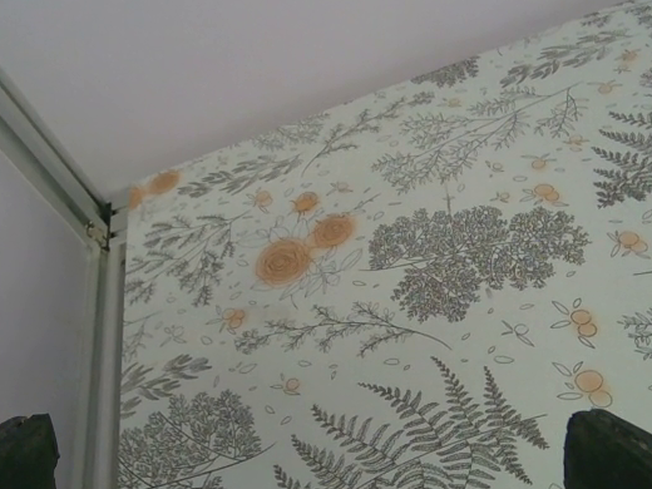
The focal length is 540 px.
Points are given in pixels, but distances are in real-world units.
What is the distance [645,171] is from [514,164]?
7.7cm

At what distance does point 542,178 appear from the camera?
365mm

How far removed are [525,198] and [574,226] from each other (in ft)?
0.118

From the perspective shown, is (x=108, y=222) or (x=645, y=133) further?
(x=108, y=222)

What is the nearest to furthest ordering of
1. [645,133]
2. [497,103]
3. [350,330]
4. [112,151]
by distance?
[350,330]
[645,133]
[497,103]
[112,151]

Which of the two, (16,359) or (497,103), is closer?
(16,359)

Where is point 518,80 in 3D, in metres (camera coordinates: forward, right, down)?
(0.434, 0.150, -0.128)

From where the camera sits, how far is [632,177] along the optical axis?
13.70 inches

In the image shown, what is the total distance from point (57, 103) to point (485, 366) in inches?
14.91

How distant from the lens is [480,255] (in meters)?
0.339

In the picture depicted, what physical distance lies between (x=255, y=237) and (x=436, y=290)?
0.459 feet

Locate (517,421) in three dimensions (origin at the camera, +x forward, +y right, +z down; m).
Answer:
(0.270, 0.094, 0.087)

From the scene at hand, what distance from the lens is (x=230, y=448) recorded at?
297 millimetres

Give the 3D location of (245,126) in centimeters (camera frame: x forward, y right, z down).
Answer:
(48.3, -7.3, -10.6)

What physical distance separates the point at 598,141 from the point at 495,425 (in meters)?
0.213

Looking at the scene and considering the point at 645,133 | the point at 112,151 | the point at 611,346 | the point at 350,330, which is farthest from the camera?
the point at 112,151

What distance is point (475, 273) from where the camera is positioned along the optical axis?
0.330 meters

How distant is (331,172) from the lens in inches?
16.58

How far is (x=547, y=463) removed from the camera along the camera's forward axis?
0.255 metres

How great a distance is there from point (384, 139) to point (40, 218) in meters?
0.286

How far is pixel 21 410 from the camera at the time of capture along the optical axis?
336mm

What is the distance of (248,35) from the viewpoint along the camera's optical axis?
429mm

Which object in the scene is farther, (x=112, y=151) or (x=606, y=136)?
(x=112, y=151)
